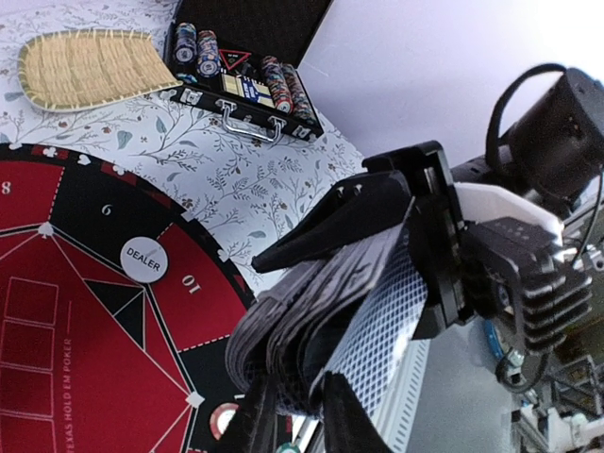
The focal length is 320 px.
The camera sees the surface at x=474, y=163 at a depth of one hundred eighty-one millimetres.
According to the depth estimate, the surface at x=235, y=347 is one hundred two millimetres from the camera.
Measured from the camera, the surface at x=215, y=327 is two hundred ninety-two millimetres away.
